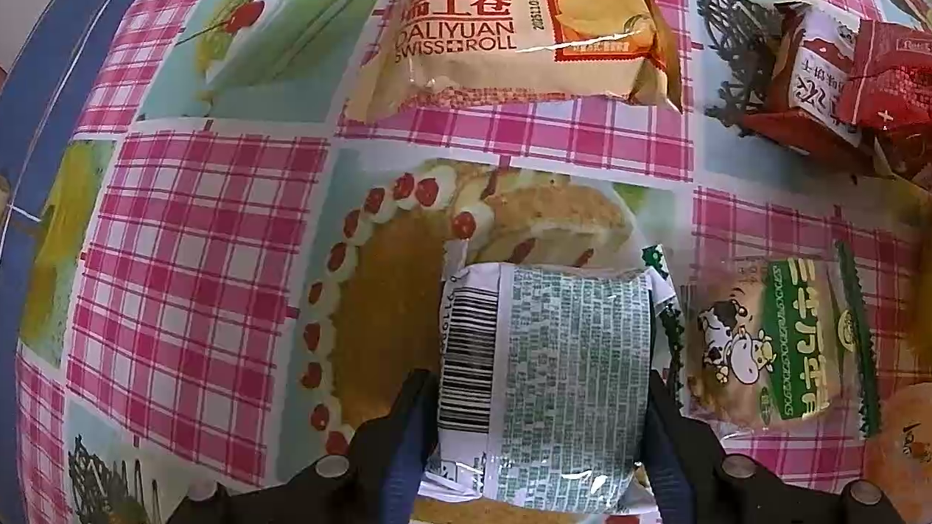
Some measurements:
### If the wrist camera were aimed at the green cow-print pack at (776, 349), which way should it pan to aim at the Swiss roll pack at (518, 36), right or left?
left

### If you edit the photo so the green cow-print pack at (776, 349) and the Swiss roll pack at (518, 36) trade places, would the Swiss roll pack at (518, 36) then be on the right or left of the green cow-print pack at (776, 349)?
right

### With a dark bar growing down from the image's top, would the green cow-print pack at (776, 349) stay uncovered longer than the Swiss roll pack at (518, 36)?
yes

